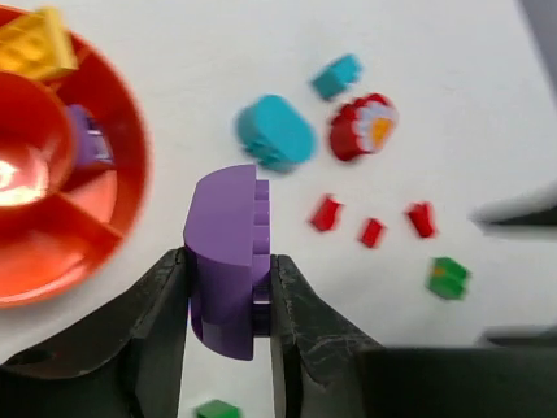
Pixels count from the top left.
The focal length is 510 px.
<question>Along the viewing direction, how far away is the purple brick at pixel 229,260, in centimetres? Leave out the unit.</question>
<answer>13</answer>
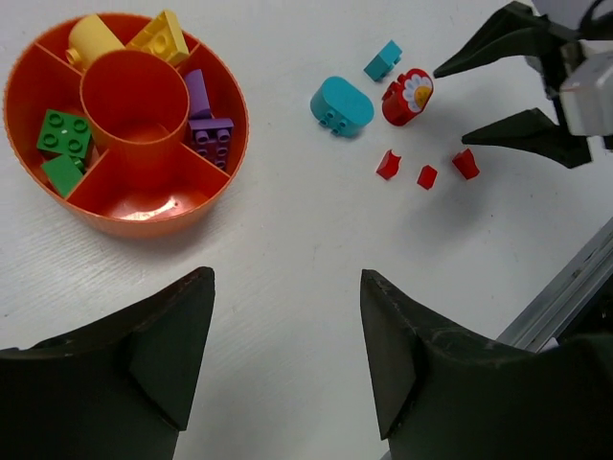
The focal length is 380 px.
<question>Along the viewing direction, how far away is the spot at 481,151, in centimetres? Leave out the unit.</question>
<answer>49</answer>
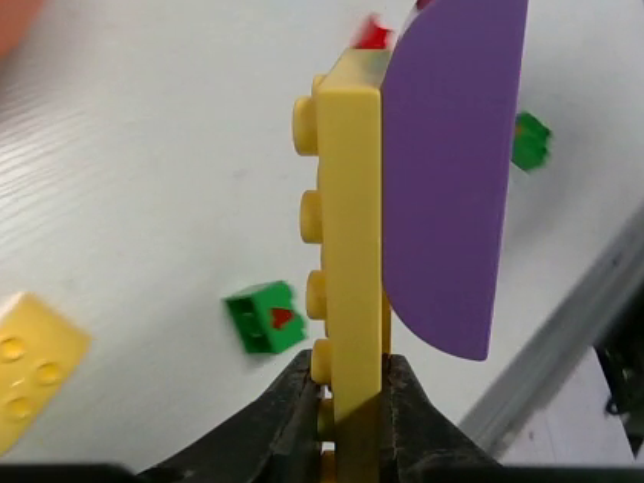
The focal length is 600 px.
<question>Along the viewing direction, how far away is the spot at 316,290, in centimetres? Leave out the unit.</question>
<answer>11</answer>
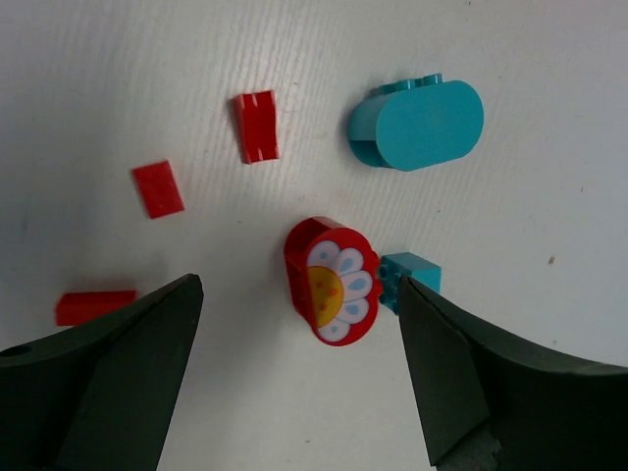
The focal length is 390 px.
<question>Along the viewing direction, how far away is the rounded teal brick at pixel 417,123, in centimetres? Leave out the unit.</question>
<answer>18</answer>
